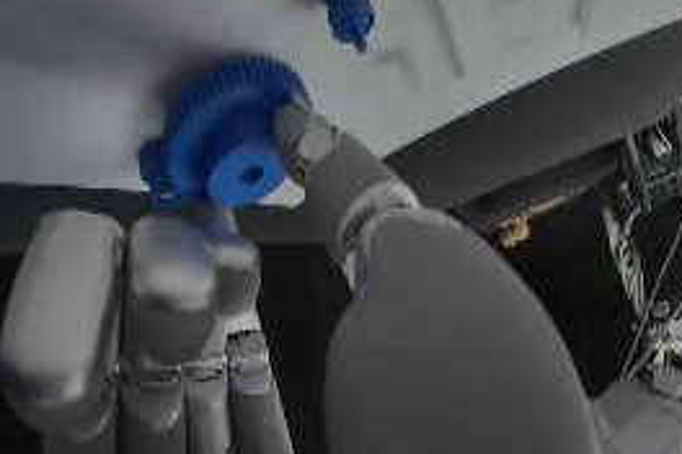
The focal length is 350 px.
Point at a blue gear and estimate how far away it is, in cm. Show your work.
Pixel: (215, 143)
Edges: (182, 94), (275, 187)
Size in the image = √((275 − 182)² + (187 − 94)²) = 132 px
Physical size ≈ 4.6 cm
Distance from the camera = focal length × physical size ÷ size in the image = 350 × 4.6 ÷ 132 = 12.2 cm
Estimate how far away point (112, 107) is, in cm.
11.0
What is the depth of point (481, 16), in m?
0.107
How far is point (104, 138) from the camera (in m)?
0.124
